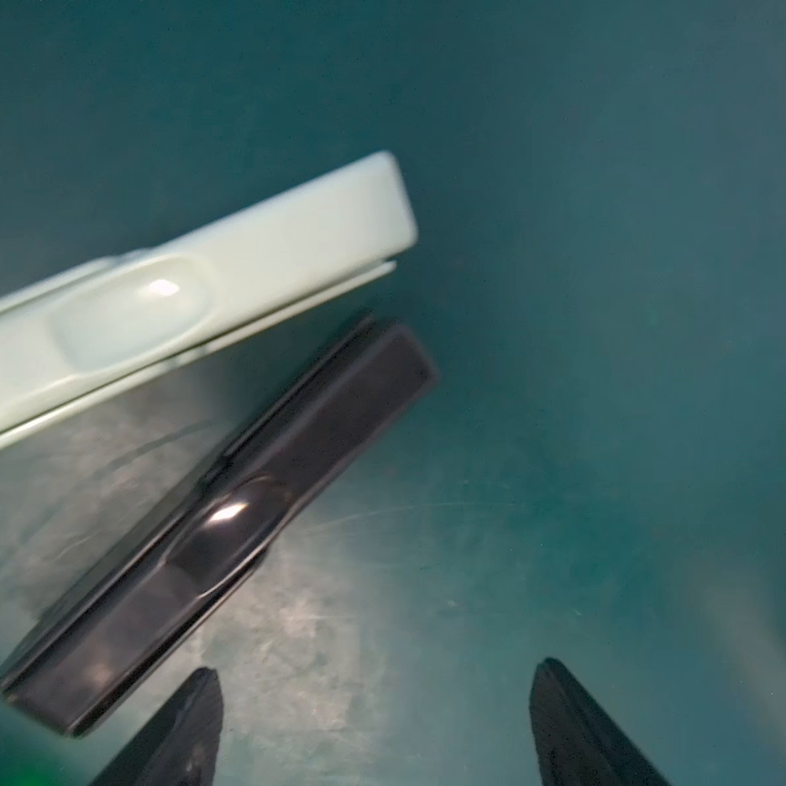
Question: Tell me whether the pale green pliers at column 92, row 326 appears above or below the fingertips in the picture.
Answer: The pale green pliers at column 92, row 326 appears above the fingertips in the picture.

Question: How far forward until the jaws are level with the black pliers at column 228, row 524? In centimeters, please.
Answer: About 2.4 cm, forward only.

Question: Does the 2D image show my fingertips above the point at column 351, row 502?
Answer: No.

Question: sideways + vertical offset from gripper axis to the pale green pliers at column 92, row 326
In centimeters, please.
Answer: You'd move 6.1 cm left and 6.0 cm up.

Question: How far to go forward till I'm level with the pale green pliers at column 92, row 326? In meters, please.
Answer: Roughly 0.030 m ahead of the tips.

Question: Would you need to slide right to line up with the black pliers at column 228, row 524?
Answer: no

